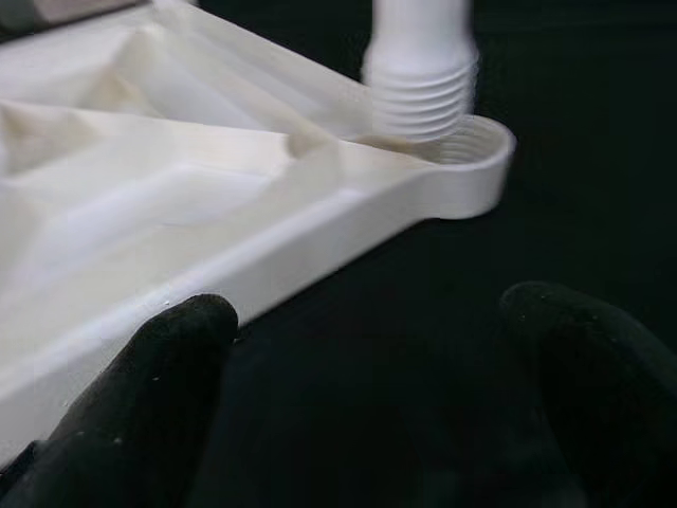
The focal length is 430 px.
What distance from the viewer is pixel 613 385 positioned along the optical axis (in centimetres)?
6.7

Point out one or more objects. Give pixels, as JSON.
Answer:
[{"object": "corner socket", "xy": [481, 159]}]

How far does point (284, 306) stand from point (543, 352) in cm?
15.5

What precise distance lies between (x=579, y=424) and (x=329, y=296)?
0.155m

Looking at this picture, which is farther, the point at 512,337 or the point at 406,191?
the point at 406,191

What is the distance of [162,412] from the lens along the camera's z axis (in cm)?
6.5

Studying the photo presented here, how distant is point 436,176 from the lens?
0.222 metres

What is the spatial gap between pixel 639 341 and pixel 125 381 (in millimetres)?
79

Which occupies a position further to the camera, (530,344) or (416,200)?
(416,200)

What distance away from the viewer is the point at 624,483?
2.58 inches

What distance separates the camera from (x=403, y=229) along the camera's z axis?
24.6cm

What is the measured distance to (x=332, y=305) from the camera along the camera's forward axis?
0.716ft

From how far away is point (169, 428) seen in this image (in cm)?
6.7

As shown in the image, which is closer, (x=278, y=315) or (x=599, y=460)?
(x=599, y=460)

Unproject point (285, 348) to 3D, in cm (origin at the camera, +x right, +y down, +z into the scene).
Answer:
(-2.8, 4.5, 20.3)

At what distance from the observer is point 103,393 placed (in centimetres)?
6.2

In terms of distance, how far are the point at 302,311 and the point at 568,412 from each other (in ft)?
0.503

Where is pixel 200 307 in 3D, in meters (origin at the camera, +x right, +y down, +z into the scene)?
(-0.029, 0.011, 0.087)
